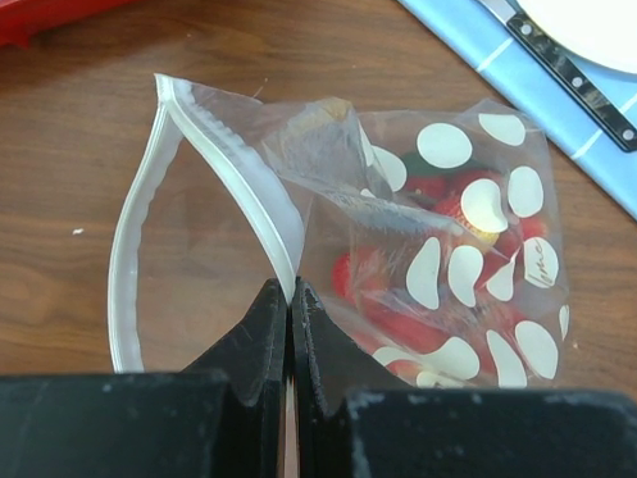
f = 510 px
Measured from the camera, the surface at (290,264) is 14 cm away.
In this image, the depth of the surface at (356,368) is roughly 9 cm.
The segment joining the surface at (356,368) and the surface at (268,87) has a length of 30 cm.
